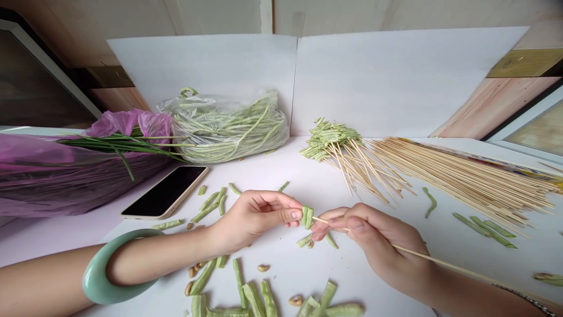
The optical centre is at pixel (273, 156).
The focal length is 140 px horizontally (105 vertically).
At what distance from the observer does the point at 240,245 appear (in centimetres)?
14.2

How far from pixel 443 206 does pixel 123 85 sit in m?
0.91

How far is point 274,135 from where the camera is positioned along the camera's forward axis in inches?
15.18

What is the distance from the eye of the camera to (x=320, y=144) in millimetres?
375

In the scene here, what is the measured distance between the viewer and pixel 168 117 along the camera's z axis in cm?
31.0

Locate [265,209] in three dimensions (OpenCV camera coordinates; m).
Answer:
(-0.011, 0.096, 0.187)

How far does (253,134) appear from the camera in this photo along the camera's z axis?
0.35 meters

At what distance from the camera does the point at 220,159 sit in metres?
0.35

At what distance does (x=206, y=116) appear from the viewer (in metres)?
0.32

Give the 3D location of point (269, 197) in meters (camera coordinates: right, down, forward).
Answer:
(-0.004, 0.069, 0.173)

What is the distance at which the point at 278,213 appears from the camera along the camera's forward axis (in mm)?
159

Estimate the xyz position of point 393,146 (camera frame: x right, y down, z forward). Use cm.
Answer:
(37.3, -4.3, 42.3)

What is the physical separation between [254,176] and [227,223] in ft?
0.57

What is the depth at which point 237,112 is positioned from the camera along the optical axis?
0.33m

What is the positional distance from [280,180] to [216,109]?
0.853 feet
